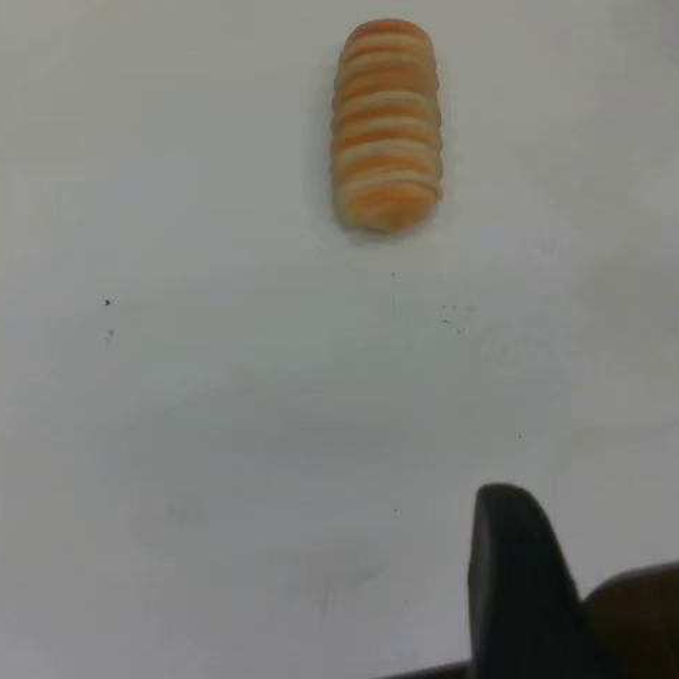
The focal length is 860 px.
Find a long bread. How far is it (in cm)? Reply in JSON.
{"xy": [385, 126], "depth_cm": 49.2}
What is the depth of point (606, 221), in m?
0.505
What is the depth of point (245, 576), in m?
0.428
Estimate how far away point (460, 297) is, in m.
0.490
